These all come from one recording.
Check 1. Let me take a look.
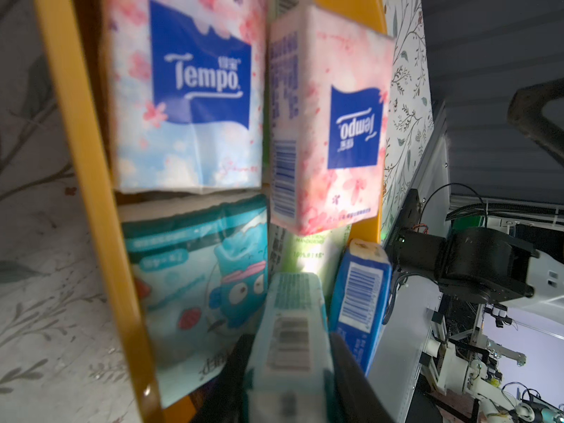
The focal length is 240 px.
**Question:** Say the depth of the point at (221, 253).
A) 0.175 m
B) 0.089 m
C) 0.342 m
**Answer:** B)

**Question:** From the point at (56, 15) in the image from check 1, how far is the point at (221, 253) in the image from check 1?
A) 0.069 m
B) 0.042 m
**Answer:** A)

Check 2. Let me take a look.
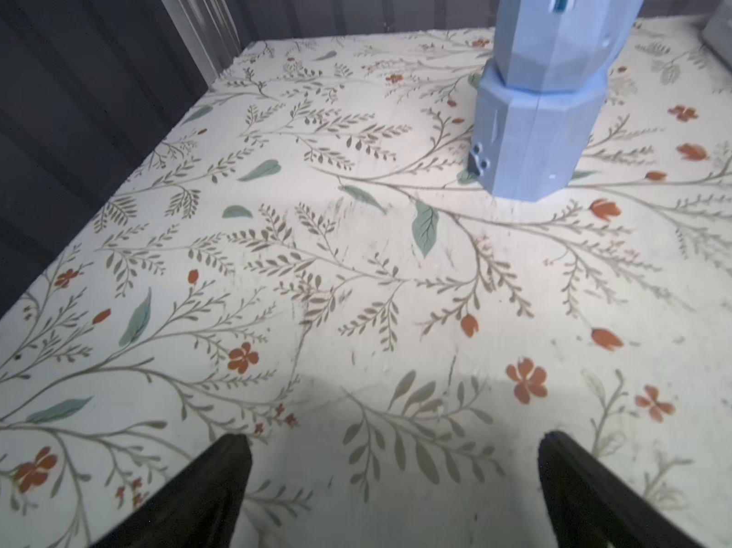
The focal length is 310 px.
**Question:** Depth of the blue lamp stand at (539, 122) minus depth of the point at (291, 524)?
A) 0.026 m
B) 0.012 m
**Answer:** A)

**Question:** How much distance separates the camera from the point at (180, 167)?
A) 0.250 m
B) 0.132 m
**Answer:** A)

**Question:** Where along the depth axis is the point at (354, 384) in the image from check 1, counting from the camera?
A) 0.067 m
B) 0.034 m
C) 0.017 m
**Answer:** A)

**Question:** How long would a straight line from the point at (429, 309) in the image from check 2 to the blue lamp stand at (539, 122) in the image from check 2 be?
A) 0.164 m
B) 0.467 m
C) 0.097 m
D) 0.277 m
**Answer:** C)

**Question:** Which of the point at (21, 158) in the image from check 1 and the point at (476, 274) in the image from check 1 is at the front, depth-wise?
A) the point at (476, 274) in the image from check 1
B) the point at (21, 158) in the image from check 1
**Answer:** B)

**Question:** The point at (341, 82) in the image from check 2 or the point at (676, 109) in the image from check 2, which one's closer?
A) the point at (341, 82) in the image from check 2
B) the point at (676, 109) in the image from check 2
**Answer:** B)

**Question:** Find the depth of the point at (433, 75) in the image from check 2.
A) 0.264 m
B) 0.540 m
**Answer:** A)

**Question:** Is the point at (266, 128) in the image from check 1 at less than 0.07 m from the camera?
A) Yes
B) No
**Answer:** B)

